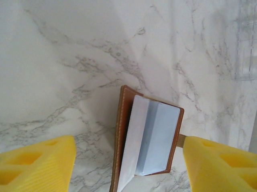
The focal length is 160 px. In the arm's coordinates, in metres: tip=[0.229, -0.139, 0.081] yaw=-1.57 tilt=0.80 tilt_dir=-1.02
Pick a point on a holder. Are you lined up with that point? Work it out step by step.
Holder: pixel (120, 132)
Going straight down, the gripper lands at: (79, 118)
Error right in the picture ≈ 0.019 m
Error up in the picture ≈ -0.007 m
Picture right, in the arm's axes = (cos(yaw), sin(yaw)) = (cos(-1.57), sin(-1.57)) = (0.001, -1.000)
Picture up, in the arm's axes = (-sin(yaw), cos(yaw)) = (1.000, 0.001)
Move = error right * picture right + error up * picture up = 0.019 * (0.001, -1.000) + (-0.007) * (1.000, 0.001) = (-0.007, -0.019) m
Target = tip + move = (0.229, -0.139) + (-0.007, -0.019) = (0.222, -0.158) m
Distance to move = sqrt((-0.007)^2 + (-0.019)^2) = 0.02025 m
Lined up (within 0.02 m)? 0.02025 >= 0.02, so no
